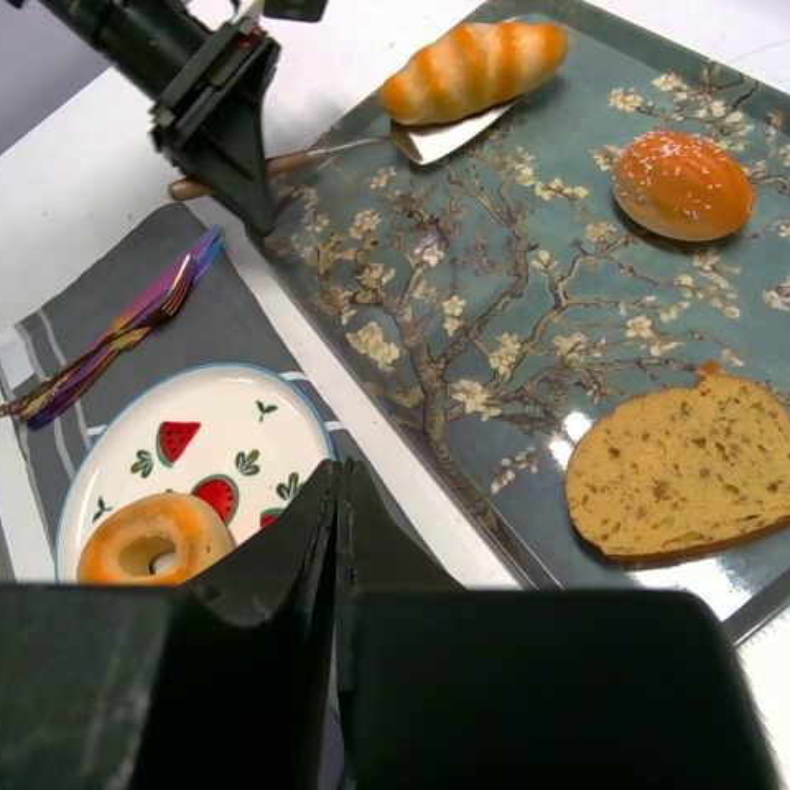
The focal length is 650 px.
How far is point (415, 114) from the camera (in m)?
0.463
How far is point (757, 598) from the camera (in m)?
0.294
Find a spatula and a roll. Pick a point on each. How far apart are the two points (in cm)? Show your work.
Spatula: at (453, 134), depth ≈ 47.1 cm
Roll: at (473, 69), depth ≈ 43.9 cm
Gap in the image plane ≈ 3.3 cm
Depth gap = 47.1 - 43.9 = 3.2 cm
Distance = √(gap in the image plane² + depth gap²) = √(3.3² + 3.2²) = 4.6 cm
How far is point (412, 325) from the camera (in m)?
0.425
